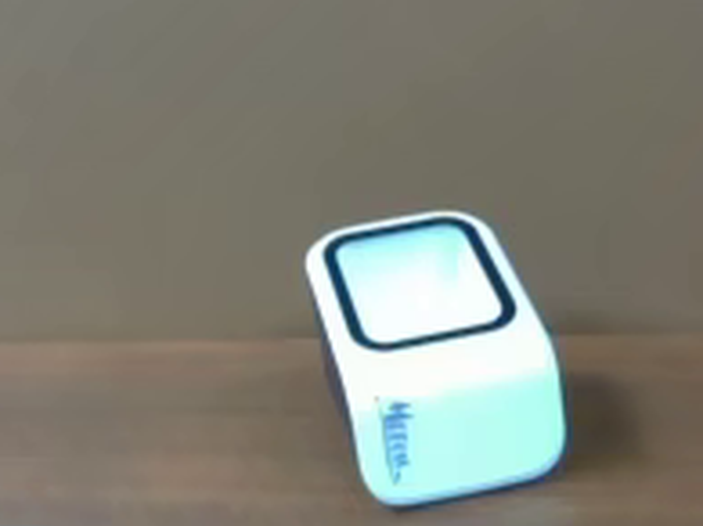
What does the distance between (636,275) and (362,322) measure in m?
0.181

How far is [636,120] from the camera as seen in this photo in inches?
23.14

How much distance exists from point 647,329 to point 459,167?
13.2cm

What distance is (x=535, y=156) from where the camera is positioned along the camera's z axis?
1.990 ft

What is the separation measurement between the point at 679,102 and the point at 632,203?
5.6 cm

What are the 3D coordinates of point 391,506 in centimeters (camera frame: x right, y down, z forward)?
(1.7, 10.5, 49.3)

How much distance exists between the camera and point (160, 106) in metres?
0.649

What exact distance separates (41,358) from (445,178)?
26.7 cm

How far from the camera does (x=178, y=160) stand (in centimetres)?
65.9

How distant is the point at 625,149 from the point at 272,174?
188 mm

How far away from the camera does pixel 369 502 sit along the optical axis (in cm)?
49.9

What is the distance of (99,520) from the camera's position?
51.5 centimetres

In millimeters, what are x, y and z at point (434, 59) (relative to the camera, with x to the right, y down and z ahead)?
(41, -101, 602)

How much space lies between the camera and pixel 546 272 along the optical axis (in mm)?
630

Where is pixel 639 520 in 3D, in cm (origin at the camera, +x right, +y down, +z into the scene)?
(11.5, 10.3, 46.1)

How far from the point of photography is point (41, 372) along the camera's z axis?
68.0cm

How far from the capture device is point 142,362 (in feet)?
2.224
